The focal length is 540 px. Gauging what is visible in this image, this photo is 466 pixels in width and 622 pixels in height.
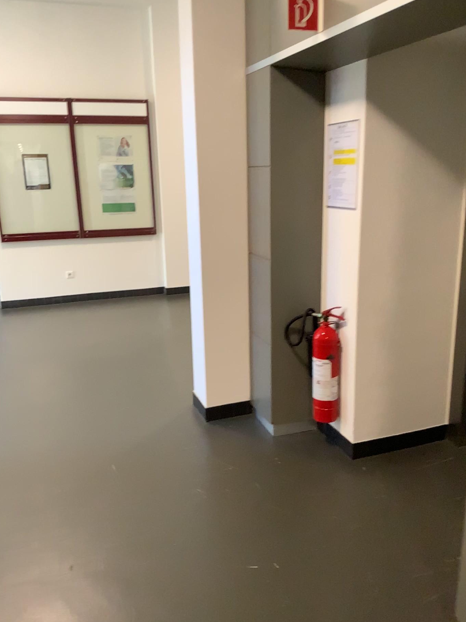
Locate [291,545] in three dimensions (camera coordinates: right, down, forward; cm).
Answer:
(25, 101, 236)

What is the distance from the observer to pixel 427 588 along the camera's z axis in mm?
2095

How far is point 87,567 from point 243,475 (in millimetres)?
954

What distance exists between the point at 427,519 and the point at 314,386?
88cm

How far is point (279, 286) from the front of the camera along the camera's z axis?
3100 millimetres

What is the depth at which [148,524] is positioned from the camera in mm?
2516

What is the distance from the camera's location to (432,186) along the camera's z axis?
9.33 feet

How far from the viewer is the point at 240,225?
3.28 metres

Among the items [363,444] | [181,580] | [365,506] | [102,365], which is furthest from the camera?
[102,365]

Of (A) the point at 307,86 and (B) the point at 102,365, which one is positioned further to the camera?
(B) the point at 102,365

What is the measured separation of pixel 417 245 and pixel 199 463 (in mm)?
1677

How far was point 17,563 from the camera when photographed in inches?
89.8

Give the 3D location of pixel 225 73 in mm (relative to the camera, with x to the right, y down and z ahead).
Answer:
(-43, -1329, 3046)

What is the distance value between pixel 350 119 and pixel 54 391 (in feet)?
9.19

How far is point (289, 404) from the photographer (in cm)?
327

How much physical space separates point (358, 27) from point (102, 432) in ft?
8.55

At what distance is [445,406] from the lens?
3.21 metres

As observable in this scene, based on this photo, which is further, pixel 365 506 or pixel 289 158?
pixel 289 158

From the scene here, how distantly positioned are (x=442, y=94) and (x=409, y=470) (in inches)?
76.9

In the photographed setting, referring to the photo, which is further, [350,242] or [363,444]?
[363,444]

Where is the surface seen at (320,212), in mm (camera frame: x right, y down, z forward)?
(480, -545, 2999)

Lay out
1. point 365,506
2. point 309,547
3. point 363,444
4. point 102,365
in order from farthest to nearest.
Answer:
point 102,365, point 363,444, point 365,506, point 309,547

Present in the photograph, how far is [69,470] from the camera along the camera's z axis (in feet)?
9.76
